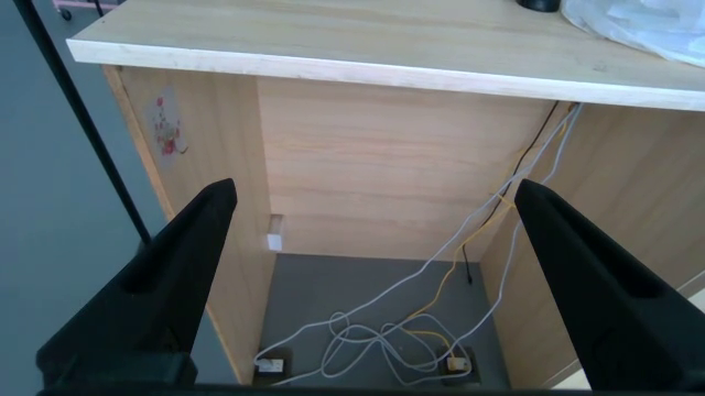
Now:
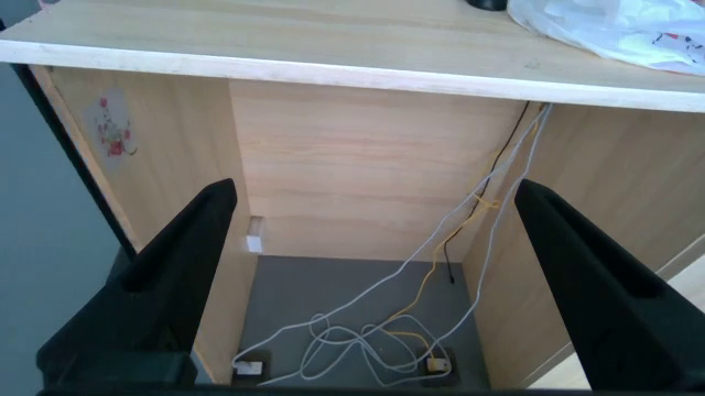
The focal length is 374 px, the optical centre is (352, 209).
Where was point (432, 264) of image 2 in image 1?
[452, 264]
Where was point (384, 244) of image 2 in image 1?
[403, 243]
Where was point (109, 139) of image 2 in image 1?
[163, 137]
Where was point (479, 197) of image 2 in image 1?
[502, 197]
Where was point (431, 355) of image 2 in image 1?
[451, 355]
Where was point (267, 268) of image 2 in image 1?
[286, 267]
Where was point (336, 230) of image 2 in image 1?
[356, 229]
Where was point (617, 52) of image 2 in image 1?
[685, 54]
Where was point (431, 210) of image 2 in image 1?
[452, 210]
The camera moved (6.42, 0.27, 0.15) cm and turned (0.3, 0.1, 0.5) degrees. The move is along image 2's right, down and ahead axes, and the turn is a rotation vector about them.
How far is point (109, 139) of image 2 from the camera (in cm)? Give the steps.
Same point in image 1: (163, 137)
Lens distortion: small
Without the rotation = (163, 137) rotated by (-0.3, -0.1, -0.5) degrees = (162, 141)
Shift in x = 162 − 109 = 53 px
Pixels from centre = 162 − 352 = -190 px
Depth = (focal length × move right − pixels from centre × move ahead) ÷ shift = (374 × 6.42 − (-190) × 0.15) ÷ 53 = (2401.08 − (-28.5)) ÷ 53 = 2429.58 ÷ 53 = 45.8 cm
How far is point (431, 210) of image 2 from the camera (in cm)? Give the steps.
Same point in image 1: (452, 210)
Lens distortion: small
Without the rotation = (452, 210) rotated by (-0.3, -0.1, -0.5) degrees = (451, 211)
Shift in x = 451 − 431 = 20 px
Pixels from centre = 451 − 352 = 99 px
Depth = (focal length × move right − pixels from centre × move ahead) ÷ shift = (374 × 6.42 − 99 × 0.15) ÷ 20 = (2401.08 − 14.85) ÷ 20 = 2386.23 ÷ 20 = 119.3 cm
